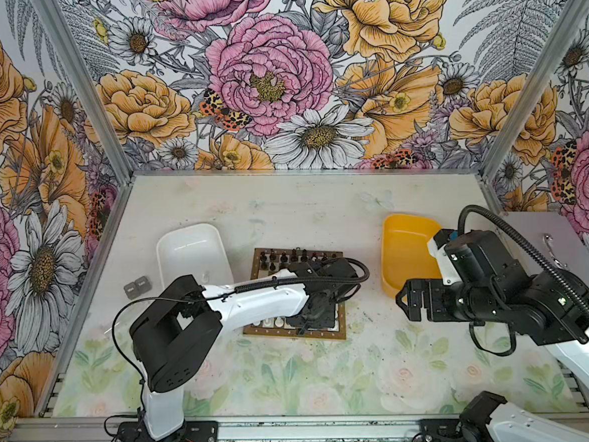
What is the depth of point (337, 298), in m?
0.715
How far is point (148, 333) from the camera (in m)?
0.495
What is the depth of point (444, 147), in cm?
122.5
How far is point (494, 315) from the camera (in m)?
0.503
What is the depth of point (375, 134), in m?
1.184
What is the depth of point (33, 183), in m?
0.837
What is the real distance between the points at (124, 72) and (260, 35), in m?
0.385
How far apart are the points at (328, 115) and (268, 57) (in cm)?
24.1
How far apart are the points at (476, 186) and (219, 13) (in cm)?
92.9
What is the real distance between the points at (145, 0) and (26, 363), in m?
0.844
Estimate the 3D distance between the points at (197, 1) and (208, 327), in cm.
76.9
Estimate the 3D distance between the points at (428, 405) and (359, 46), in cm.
85.6
